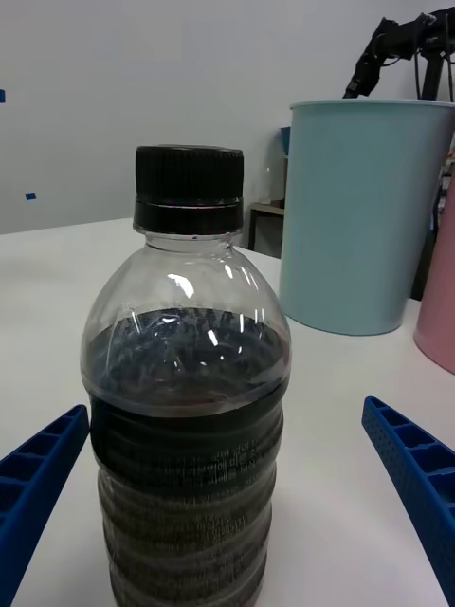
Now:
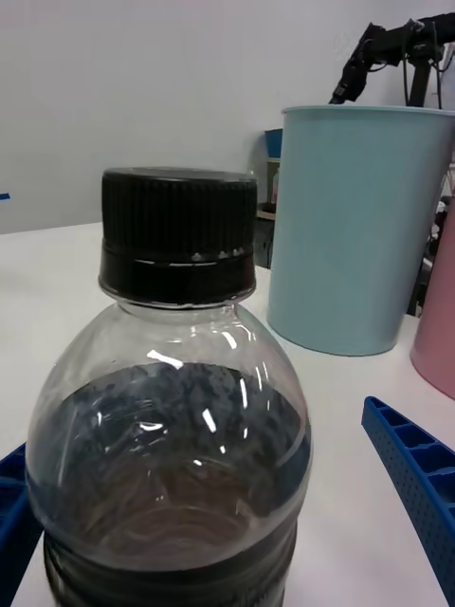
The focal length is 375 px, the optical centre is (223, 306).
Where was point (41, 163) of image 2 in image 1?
[63, 163]
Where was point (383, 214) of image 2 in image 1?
[384, 201]
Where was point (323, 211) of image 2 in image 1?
[328, 199]
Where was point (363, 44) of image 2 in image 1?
[376, 38]
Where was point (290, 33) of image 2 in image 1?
[306, 30]
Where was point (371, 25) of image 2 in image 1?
[384, 19]
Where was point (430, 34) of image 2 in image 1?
[443, 27]
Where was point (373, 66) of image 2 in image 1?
[386, 61]
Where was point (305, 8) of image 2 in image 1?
[321, 4]
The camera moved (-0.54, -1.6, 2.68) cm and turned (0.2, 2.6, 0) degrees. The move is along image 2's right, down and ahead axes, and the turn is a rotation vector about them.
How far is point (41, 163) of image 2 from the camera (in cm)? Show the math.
In image 1: (63, 163)
Lens distortion: small
With the camera's turn undone = (63, 163) rotated by (-0.2, -2.6, 0) degrees = (43, 162)
Parallax in x = 43 - 41 = 2 px, too small to triangulate
Estimated depth ≈ 119.1 cm
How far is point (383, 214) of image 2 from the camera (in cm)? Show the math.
In image 1: (384, 201)
Lens distortion: small
With the camera's turn undone = (384, 201) rotated by (-0.2, -2.6, 0) degrees = (364, 204)
Parallax in x = 364 - 383 = -19 px
Pixels from centre = 364 - 223 = 141 px
Depth = (focal length * move right - pixels from centre * move ahead) / parallax = (375 * (-0.54) - 141 * 2.68) / (-19) = (-202.5 - 377.88) / (-19) = -580.38 / (-19) = 30.5 cm
